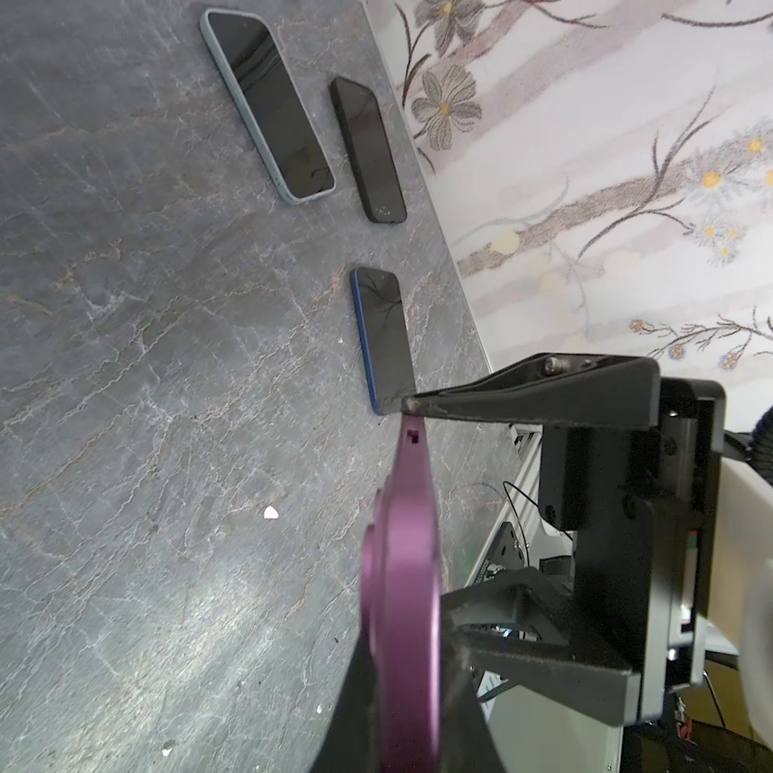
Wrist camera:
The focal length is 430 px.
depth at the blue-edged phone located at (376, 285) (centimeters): 47
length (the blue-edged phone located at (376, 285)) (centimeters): 15
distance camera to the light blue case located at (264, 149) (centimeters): 38
